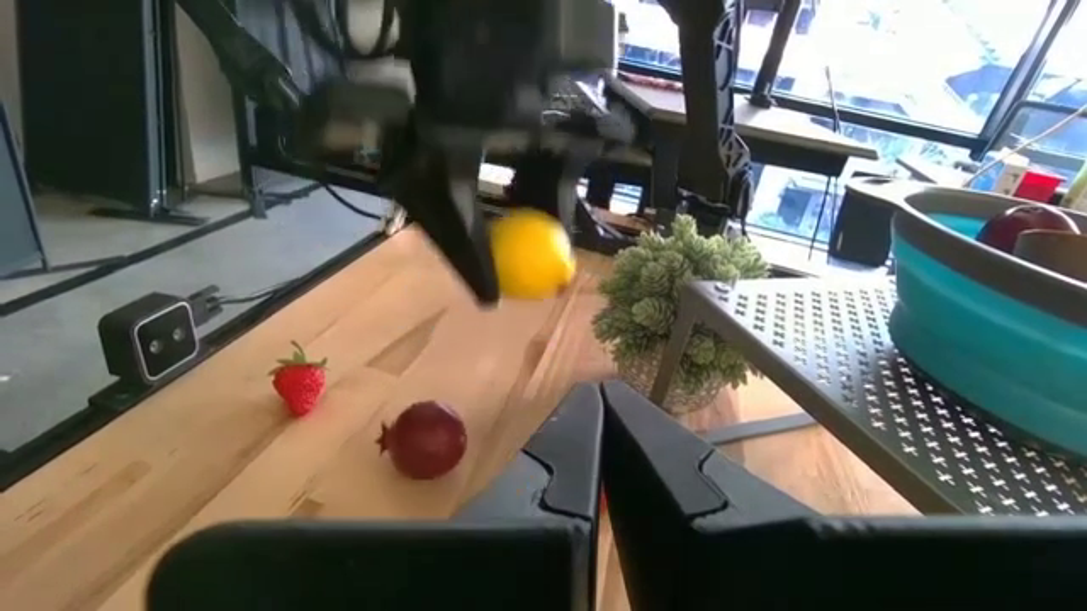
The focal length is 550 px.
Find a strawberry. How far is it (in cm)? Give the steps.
Pixel: (299, 374)
Opposite edges: (281, 366), (321, 395)
Apparent span = sqrt((321 - 281)**2 + (395 - 366)**2) = 49 px
Physical span ~ 3.2 cm
Distance = focal length * physical span / apparent span = 550 * 3.2 / 49 = 35.9 cm
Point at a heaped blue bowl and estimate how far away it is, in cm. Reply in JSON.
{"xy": [991, 314], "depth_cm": 22.5}
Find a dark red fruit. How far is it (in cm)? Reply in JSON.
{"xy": [1009, 218], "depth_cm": 30.5}
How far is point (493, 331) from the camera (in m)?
0.502
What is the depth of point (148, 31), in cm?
224.4
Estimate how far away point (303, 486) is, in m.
0.318
